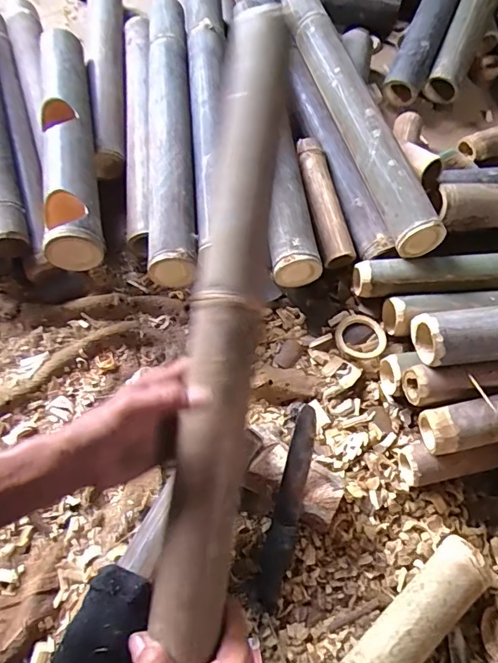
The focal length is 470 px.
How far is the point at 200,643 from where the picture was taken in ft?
1.285

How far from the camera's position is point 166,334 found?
754mm

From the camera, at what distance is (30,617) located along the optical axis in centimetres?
57.9

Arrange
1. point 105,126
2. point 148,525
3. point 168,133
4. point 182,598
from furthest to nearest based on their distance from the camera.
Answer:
point 105,126 → point 168,133 → point 148,525 → point 182,598

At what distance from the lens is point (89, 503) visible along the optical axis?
0.643 meters

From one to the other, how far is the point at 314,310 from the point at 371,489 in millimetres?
289

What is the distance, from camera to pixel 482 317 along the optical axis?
24.18 inches

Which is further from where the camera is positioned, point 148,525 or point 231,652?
point 148,525

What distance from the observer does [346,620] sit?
1.973 ft

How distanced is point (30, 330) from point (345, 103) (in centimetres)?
65.3

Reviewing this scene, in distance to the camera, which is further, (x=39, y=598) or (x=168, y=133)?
(x=168, y=133)

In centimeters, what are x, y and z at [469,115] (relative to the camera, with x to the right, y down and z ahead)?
(47.7, -46.7, 102.2)

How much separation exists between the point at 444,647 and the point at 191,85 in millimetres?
921

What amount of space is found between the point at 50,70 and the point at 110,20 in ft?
0.904

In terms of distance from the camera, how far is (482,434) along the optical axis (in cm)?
59.3

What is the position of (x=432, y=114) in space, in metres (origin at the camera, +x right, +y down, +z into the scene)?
(0.394, -0.465, 1.012)

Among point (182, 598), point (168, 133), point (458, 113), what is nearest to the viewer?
point (182, 598)

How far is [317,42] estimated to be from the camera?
888mm

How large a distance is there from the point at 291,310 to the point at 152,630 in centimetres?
50.0

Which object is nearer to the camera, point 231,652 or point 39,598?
point 231,652

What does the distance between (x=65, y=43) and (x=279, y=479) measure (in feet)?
2.635

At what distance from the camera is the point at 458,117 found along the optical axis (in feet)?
3.343

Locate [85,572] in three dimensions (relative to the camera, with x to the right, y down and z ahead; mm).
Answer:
(-213, 314, 607)
